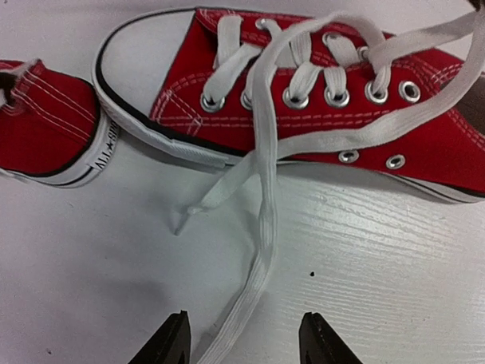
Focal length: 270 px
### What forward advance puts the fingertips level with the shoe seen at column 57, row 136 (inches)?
1.6

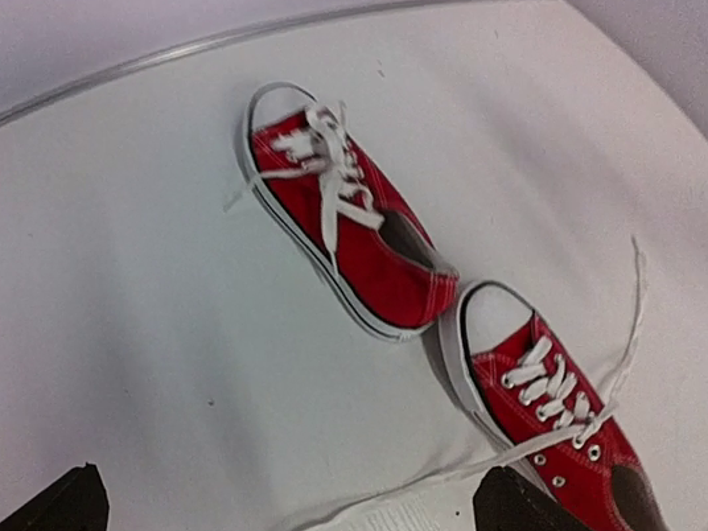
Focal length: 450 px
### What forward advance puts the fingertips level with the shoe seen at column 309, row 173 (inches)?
10.7

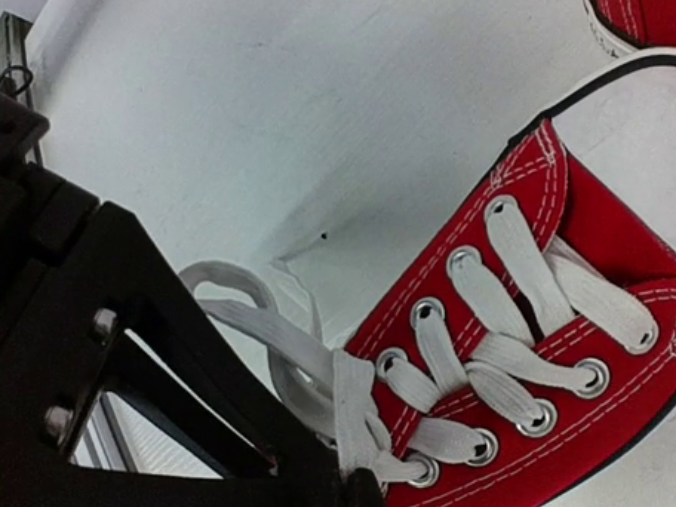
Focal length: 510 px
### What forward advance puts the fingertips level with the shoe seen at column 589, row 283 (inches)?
1.3

